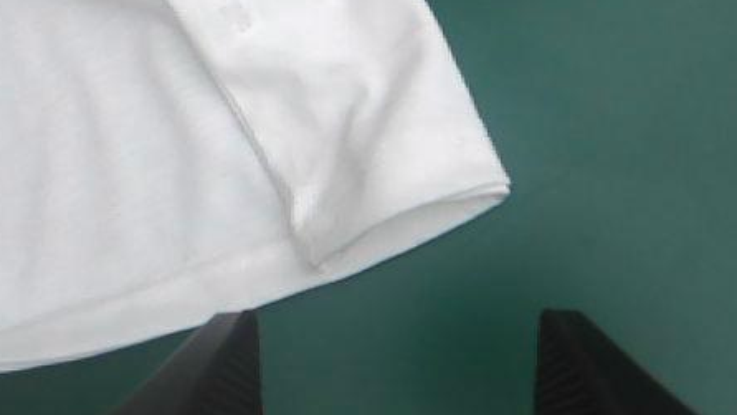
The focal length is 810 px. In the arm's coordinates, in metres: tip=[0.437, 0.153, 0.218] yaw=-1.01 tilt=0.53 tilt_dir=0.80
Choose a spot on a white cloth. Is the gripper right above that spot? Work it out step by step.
White cloth: at (162, 98)
Spot straight below the gripper: (444, 324)
Offset right in the picture ≈ -0.099 m
Offset up in the picture ≈ 0.074 m
Picture right, in the arm's axes = (cos(yaw), sin(yaw)) = (cos(-1.01), sin(-1.01)) = (0.532, -0.847)
Picture up, in the arm's axes = (-sin(yaw), cos(yaw)) = (0.847, 0.532)
Move = offset right × picture right + offset up × picture up = -0.099 × (0.532, -0.847) + 0.074 × (0.847, 0.532) = (0.010, 0.123) m
Goal = tip + move = (0.437, 0.153) + (0.010, 0.123) = (0.447, 0.276) m
Distance to move = √(0.010² + 0.123²) = 0.123 m
Lined up (within 0.02 m)? 0.123 ≥ 0.02, so no
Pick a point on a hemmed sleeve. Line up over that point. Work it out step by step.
Hemmed sleeve: at (303, 15)
Spot straight below the gripper: (444, 324)
Offset right in the picture ≈ -0.050 m
Offset up in the picture ≈ 0.102 m
Picture right, in the arm's axes = (cos(yaw), sin(yaw)) = (cos(-1.01), sin(-1.01)) = (0.532, -0.847)
Picture up, in the arm's axes = (-sin(yaw), cos(yaw)) = (0.847, 0.532)
Move = offset right × picture right + offset up × picture up = -0.050 × (0.532, -0.847) + 0.102 × (0.847, 0.532) = (0.060, 0.097) m
Goal = tip + move = (0.437, 0.153) + (0.060, 0.097) = (0.497, 0.250) m
Distance to move = √(0.060² + 0.097²) = 0.114 m
Lined up before moving (within 0.02 m)? 0.114 ≥ 0.02, so no
